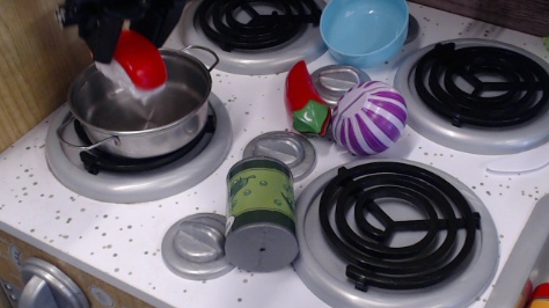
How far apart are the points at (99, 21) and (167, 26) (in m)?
0.053
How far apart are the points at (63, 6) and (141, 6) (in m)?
0.051
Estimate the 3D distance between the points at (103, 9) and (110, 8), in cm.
0.5
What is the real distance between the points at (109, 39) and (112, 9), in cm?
2.2
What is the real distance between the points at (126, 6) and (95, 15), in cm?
2.1
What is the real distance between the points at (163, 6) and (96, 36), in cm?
4.9
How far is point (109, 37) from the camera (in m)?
0.437
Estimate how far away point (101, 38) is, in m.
0.433
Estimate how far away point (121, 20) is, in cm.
42.8
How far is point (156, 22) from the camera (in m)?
0.466
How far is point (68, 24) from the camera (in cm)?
41.8
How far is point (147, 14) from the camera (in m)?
0.471
